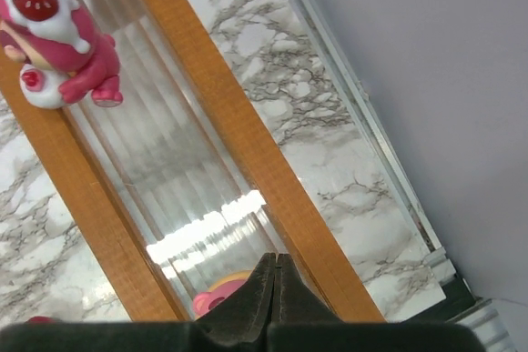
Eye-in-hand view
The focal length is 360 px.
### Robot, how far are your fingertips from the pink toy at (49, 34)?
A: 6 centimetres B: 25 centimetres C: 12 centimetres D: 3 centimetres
C: 12 centimetres

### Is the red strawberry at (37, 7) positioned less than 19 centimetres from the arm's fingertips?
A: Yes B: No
A: Yes

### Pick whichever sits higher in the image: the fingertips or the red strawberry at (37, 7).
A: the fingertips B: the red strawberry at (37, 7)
B: the red strawberry at (37, 7)

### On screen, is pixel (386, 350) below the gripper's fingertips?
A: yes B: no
A: yes

